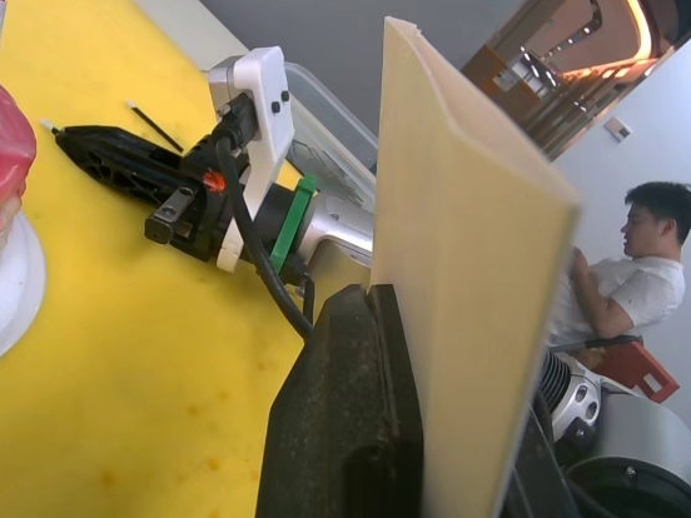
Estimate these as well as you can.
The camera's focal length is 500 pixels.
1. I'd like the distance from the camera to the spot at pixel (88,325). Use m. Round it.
Close to 0.20m.
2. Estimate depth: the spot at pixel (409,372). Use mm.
That's 64mm.
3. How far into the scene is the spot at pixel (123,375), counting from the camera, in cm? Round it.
20cm from the camera.
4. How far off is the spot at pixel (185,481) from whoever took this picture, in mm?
Depth: 184mm.
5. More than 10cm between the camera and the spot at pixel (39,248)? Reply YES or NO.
YES.
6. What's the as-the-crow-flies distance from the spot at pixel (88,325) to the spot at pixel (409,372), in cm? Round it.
It comes to 18cm.
